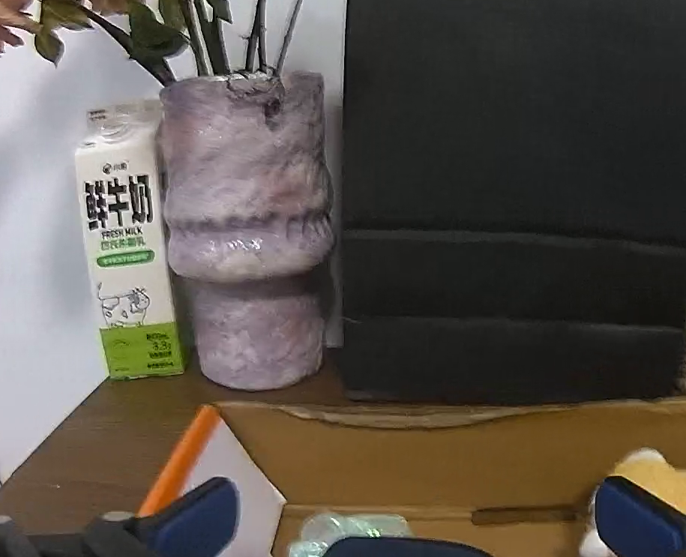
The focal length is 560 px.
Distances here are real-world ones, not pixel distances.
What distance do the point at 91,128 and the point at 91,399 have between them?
0.226 m

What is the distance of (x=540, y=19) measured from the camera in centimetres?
32.9

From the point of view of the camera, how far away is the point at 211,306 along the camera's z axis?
0.430 m

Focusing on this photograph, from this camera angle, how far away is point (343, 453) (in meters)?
0.274

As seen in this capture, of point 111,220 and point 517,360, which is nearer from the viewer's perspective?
point 517,360

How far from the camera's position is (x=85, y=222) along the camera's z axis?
43.0 centimetres

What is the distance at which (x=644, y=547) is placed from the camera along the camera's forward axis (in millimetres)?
95

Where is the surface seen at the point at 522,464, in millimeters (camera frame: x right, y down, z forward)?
(91, 94, 263)

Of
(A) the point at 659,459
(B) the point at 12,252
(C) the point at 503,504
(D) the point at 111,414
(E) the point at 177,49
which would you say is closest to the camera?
(A) the point at 659,459

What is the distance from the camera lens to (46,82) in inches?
20.24

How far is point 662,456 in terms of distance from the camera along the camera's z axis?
0.819ft

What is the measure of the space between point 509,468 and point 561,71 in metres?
0.254

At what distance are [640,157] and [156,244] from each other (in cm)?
36.9

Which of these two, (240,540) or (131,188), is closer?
(240,540)

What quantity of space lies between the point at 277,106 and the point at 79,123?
0.280 meters

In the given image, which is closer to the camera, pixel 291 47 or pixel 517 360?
pixel 517 360

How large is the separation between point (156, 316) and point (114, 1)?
0.265 m

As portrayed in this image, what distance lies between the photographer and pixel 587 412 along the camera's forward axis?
0.818 feet

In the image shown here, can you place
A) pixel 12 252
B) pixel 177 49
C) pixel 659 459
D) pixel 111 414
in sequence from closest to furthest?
pixel 659 459 → pixel 177 49 → pixel 111 414 → pixel 12 252

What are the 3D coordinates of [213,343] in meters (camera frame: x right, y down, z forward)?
(-0.105, 0.050, 0.439)

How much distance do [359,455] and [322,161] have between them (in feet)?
0.758

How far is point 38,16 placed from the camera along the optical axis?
0.321m

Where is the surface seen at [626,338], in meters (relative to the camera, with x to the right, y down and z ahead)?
(0.205, 0.040, 0.368)
